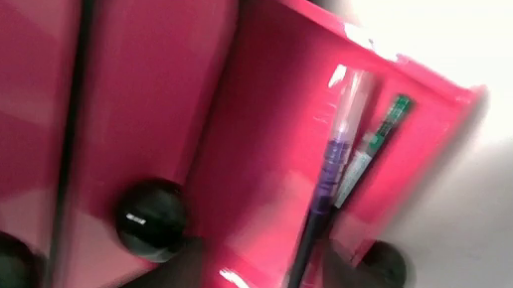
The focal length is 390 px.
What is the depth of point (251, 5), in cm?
15.2
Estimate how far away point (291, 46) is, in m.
0.177
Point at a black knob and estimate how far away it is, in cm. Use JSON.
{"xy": [149, 210], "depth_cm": 13.6}
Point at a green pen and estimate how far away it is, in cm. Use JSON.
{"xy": [404, 104], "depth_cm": 16.3}
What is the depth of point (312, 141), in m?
0.194
